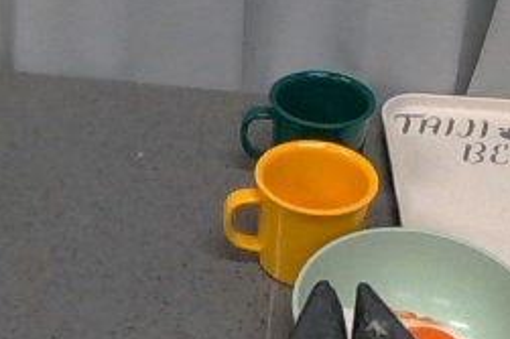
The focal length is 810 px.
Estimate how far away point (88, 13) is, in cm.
69.7
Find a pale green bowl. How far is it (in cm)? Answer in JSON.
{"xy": [427, 273], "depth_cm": 48.1}
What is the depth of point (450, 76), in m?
0.705
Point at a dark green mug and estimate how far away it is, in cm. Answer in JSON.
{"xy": [313, 104], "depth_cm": 61.1}
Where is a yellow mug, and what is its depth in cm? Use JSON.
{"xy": [320, 185], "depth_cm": 53.5}
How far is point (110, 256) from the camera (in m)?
0.534
